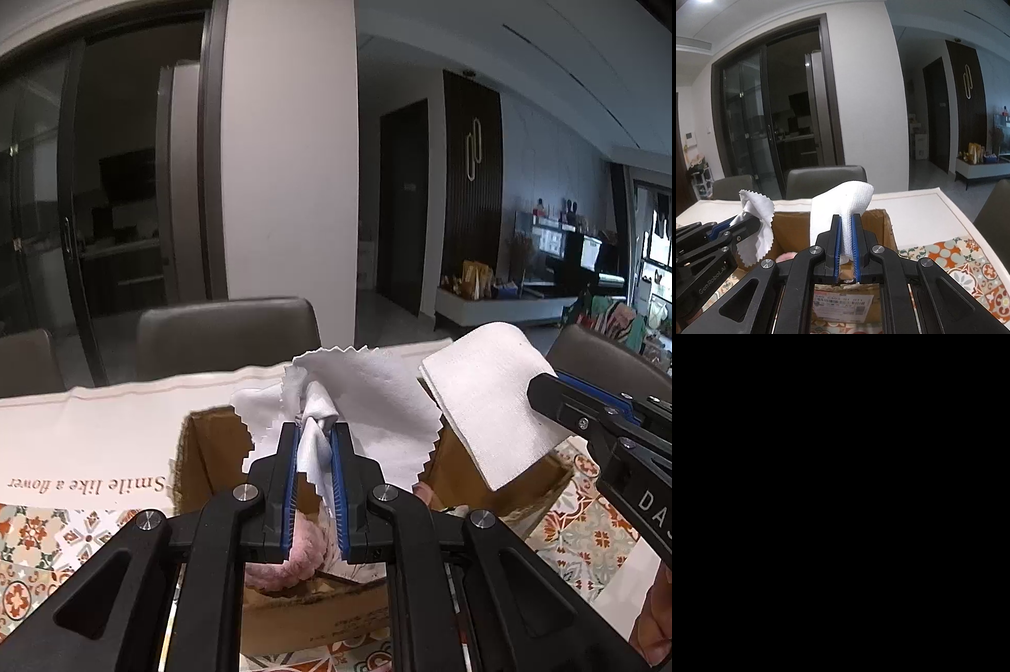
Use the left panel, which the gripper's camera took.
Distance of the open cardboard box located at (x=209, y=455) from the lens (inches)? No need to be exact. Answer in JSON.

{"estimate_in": 9}

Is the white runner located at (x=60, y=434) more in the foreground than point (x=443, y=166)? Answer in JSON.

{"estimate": true}

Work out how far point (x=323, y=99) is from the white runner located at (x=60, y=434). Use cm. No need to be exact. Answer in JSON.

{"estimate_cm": 143}

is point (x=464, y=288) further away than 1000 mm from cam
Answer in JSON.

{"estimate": true}

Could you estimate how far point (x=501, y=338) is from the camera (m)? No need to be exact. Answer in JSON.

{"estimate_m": 0.15}

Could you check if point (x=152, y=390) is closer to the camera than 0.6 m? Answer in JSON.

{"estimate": true}

